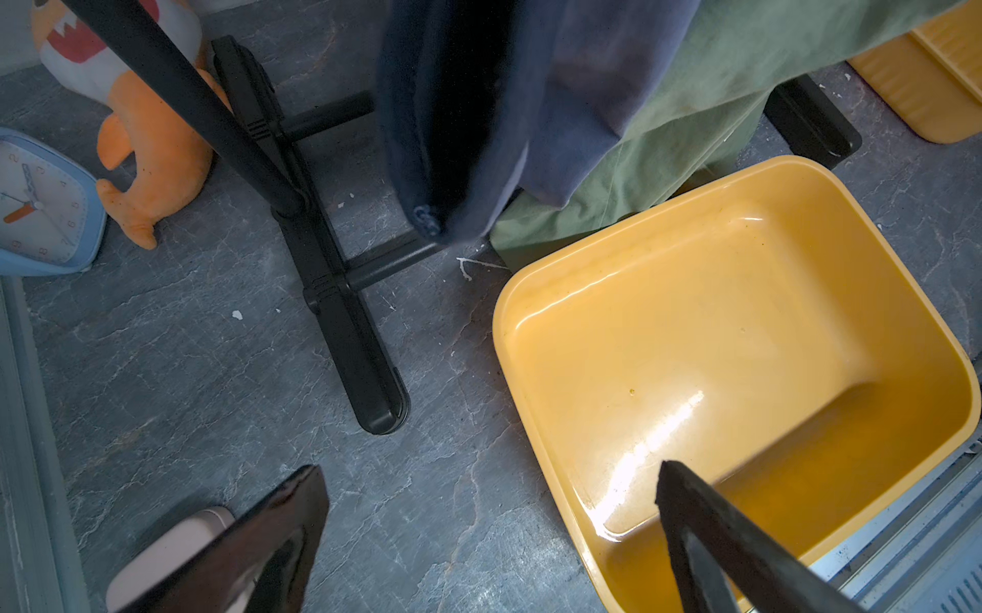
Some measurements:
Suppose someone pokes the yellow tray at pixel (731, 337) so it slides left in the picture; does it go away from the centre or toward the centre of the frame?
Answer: Toward the centre
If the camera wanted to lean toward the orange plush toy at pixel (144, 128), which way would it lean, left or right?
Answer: Left
